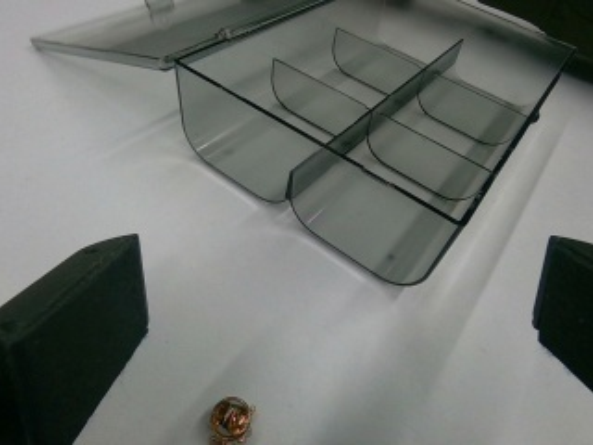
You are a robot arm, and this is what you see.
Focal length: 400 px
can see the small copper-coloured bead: Yes.
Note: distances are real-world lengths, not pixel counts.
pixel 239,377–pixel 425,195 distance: 118 mm.
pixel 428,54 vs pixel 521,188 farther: Pixel 428,54.
